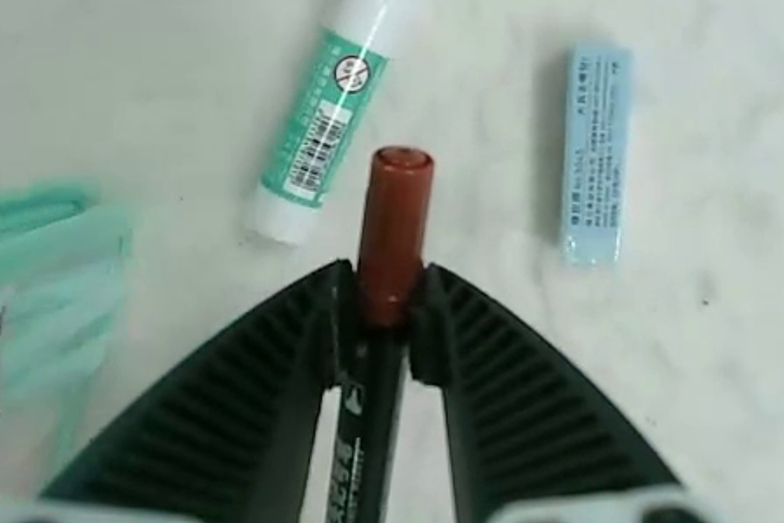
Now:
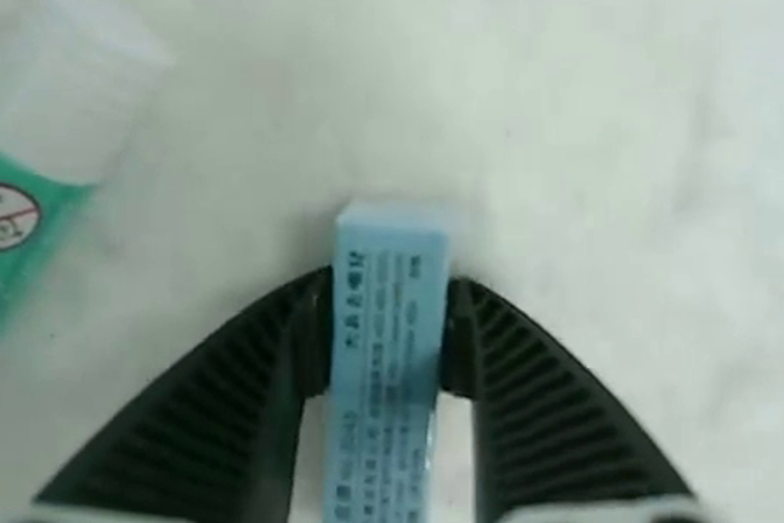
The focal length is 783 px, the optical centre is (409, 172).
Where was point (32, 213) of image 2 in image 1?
[366, 71]
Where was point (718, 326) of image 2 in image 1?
[728, 82]
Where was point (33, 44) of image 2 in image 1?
out of view
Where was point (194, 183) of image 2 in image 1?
[429, 60]
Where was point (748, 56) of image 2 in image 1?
out of view
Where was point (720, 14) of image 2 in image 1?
out of view
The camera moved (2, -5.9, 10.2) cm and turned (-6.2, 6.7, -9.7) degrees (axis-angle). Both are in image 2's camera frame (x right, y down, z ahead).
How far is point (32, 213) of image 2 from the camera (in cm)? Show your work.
Same point in image 1: (366, 71)
Lens distortion: small
Corrected for the turn = (366, 71) rotated by (6.2, -6.7, 9.7) degrees = (297, -32)
Shift in x = 297 - 32 = 265 px
Pixels from centre = 297 - 409 = -112 px
Depth = (focal length · move right - pixels from centre · move ahead) / shift = (783 · 2 - (-112) · 10.2) / 265 = (1566 - (-1142.4)) / 265 = 2708.4 / 265 = 10.2 cm
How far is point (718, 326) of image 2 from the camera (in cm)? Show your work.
Same point in image 1: (728, 82)
Lens distortion: small
Corrected for the turn = (728, 82) rotated by (6.2, -6.7, 9.7) degrees = (647, 47)
Shift in y = 47 - 326 = -279 px
Pixels from centre = 47 - 172 = -125 px
Depth = (focal length · move down - pixels from centre · move ahead) / shift = (783 · (-5.9) - (-125) · 10.2) / (-279) = (-4619.7 - (-1275)) / (-279) = -3344.7 / (-279) = 12.0 cm
